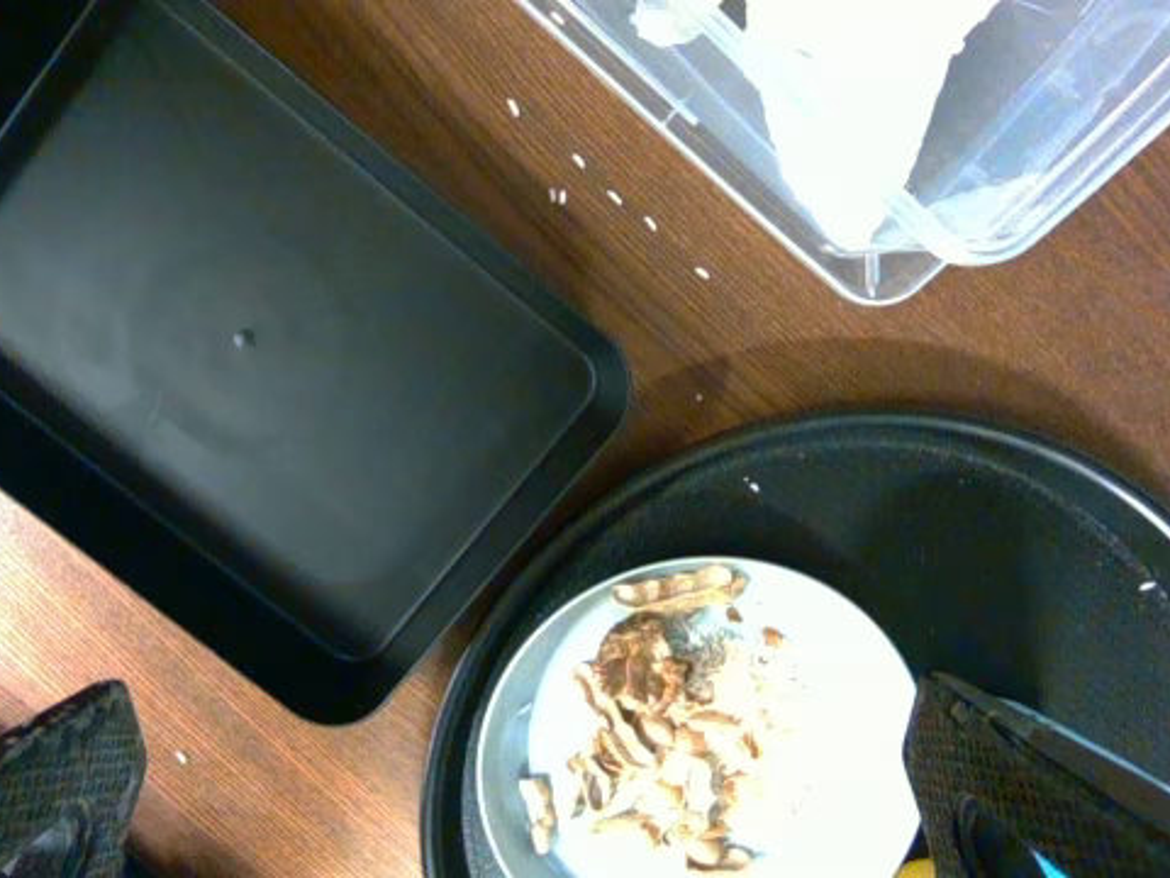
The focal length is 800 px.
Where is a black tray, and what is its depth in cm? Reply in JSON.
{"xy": [125, 267], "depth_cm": 32.3}
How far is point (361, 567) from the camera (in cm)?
33.9
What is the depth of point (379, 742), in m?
0.350
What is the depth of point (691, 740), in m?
0.334
